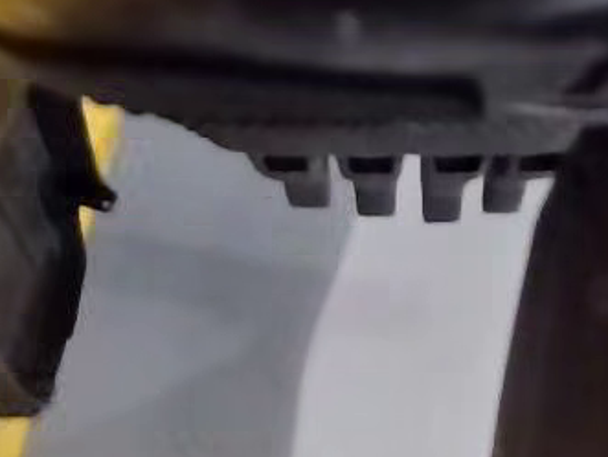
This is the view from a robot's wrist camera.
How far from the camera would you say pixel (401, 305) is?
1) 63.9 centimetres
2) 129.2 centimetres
1
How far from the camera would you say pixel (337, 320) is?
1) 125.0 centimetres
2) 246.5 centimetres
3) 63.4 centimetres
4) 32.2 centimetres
3
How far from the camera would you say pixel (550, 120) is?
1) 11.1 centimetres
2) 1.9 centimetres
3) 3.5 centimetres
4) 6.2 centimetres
4
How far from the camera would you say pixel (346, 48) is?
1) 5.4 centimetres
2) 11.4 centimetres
1
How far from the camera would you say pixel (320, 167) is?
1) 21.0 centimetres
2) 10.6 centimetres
2
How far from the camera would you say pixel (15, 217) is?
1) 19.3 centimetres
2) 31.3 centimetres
2
